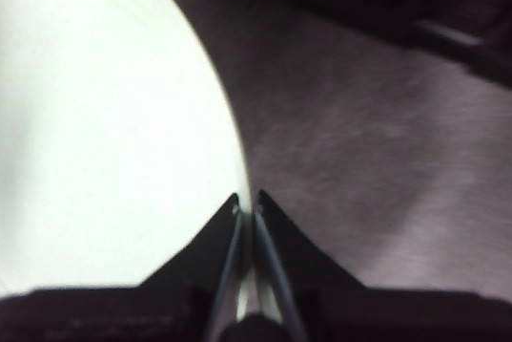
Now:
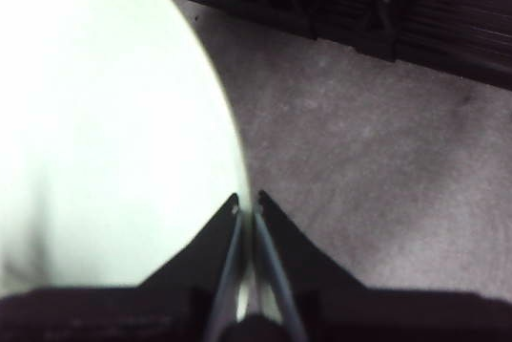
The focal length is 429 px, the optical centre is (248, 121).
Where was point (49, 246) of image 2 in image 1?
hidden
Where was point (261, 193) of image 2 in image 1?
on the gripper
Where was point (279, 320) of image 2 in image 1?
on the gripper
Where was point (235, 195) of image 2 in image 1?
on the gripper
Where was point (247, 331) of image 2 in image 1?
on the gripper
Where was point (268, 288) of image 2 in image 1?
on the gripper
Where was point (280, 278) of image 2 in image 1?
on the gripper
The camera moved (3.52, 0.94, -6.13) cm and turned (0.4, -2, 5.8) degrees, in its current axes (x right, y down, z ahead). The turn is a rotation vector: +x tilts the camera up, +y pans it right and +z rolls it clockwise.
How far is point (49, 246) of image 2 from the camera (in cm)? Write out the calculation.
Same point in image 1: hidden, so can't triangulate
Depth by eye ≈ 19.4 cm
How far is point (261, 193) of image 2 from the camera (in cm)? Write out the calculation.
Same point in image 1: it moves with the camera, so can't triangulate
Depth by eye ≈ 12.9 cm
